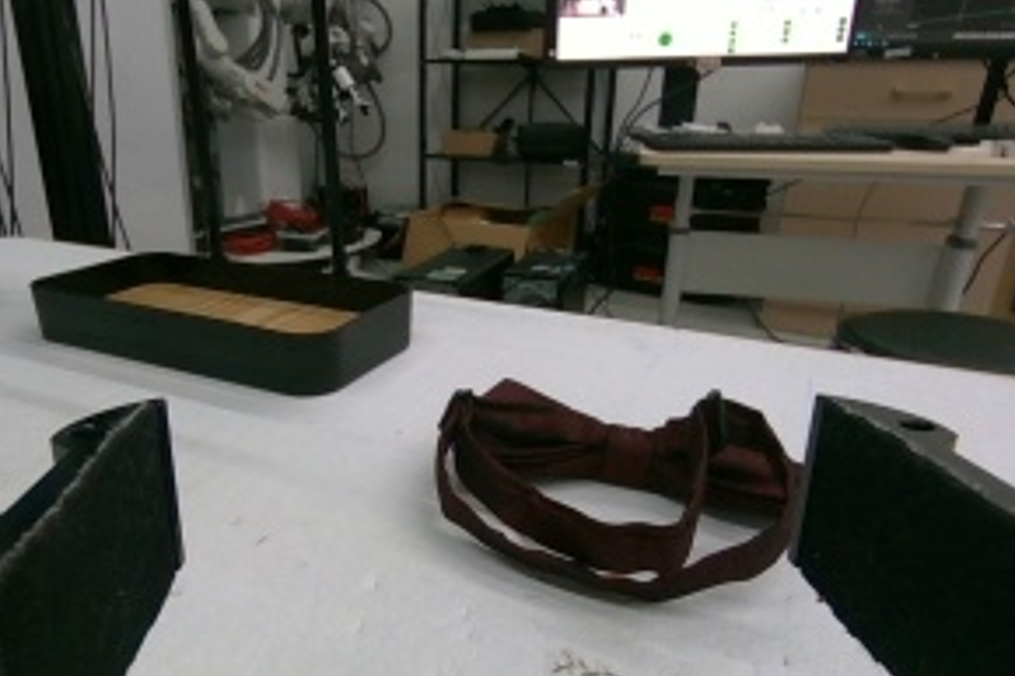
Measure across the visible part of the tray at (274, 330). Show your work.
Physical size: about 20.2 cm
Edge pixels: (31, 297), (402, 346)
Size in the image = sqrt((402 - 31)^2 + (346 - 297)^2) = 374 px
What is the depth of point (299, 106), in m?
2.91
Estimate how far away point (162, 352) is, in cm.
37.7
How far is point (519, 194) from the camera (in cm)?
329.8
